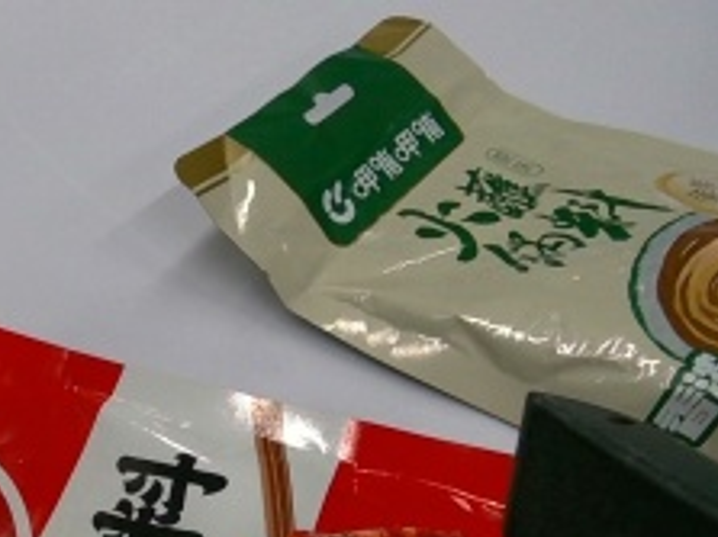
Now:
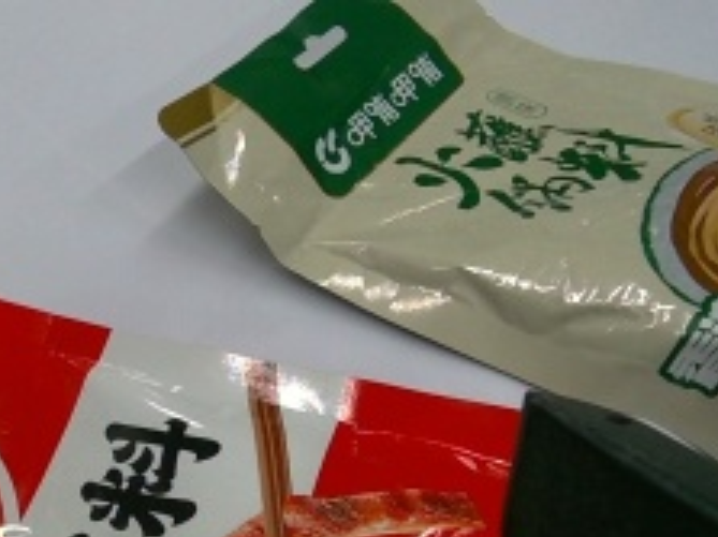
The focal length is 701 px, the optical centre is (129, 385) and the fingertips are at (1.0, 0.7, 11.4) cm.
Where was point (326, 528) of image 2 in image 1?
out of view
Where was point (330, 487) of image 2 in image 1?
[331, 523]
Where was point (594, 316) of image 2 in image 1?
[584, 368]
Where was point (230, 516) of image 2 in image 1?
out of view
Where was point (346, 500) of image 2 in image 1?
[346, 535]
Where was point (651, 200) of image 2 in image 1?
[639, 259]
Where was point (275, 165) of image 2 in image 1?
[284, 214]
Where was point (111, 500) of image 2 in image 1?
[121, 529]
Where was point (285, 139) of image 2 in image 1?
[294, 190]
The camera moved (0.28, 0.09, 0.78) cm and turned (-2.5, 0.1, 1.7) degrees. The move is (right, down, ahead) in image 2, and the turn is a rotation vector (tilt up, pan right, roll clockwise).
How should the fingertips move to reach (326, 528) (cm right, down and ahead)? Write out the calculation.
Same point in image 1: out of view, so can't triangulate
Estimated depth ≈ 12.8 cm
Right of the camera = (x - centre x) × depth / focal length = (326 - 129) × 12.8 / 701 = 3.6 cm
Down from the camera = (y - centre y) × depth / focal length = (528 - 385) × 12.8 / 701 = 2.6 cm
Offset = (right, down, depth) - fingertips = (3.6, 2.6, 12.8) - (1.0, 0.7, 11.4) = (2.6, 1.9, 1.4) cm
Is that point where the fingertips would close? no
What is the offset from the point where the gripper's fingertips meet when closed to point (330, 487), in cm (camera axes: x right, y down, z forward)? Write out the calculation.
Same point in image 1: (331, 523)
Lens distortion: small
Without the rotation = (331, 523) rotated by (2.5, -0.1, -1.7) degrees = (332, 485)
Disparity in x = 332 - 330 = 2 px, too small to triangulate
Estimated depth ≈ 13.4 cm
Right of the camera = (x - centre x) × depth / focal length = (330 - 129) × 13.4 / 701 = 3.8 cm
Down from the camera = (y - centre y) × depth / focal length = (487 - 385) × 13.4 / 701 = 1.9 cm
Offset = (right, down, depth) - fingertips = (3.8, 1.9, 13.4) - (1.0, 0.7, 11.4) = (2.8, 1.2, 2.0) cm
Is that point where the fingertips would close? no
